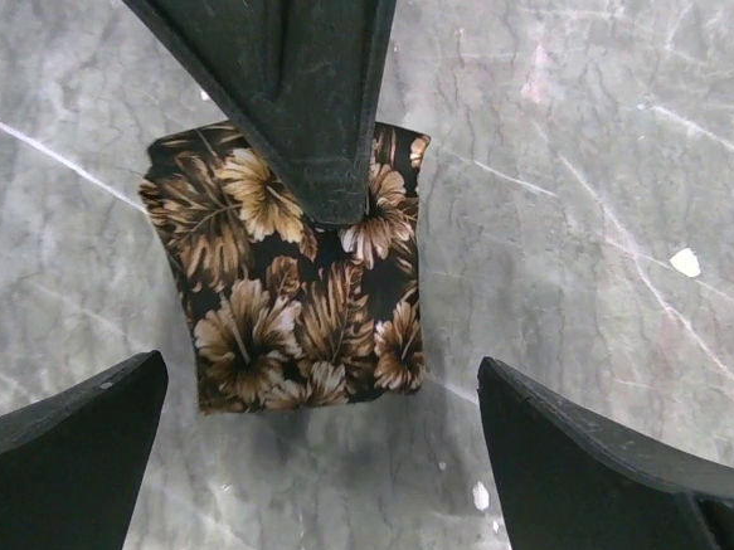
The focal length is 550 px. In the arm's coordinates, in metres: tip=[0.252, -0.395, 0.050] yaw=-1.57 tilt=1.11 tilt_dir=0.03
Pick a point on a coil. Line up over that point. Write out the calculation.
Coil: at (295, 296)
Where the gripper would land: (320, 369)
Gap right in the picture ~ -0.004 m
Gap up in the picture ~ 0.015 m
Picture right, in the arm's axes = (cos(yaw), sin(yaw)) = (cos(-1.57), sin(-1.57)) = (0.001, -1.000)
Picture up, in the arm's axes = (-sin(yaw), cos(yaw)) = (1.000, 0.001)
Move = gap right * picture right + gap up * picture up = -0.004 * (0.001, -1.000) + 0.015 * (1.000, 0.001) = (0.015, 0.004) m
Goal = tip + move = (0.252, -0.395) + (0.015, 0.004) = (0.267, -0.391) m
Distance to move = sqrt(0.015**2 + 0.004**2) = 0.016 m
Lined up before moving (within 0.02 m)? 0.016 < 0.02, so yes
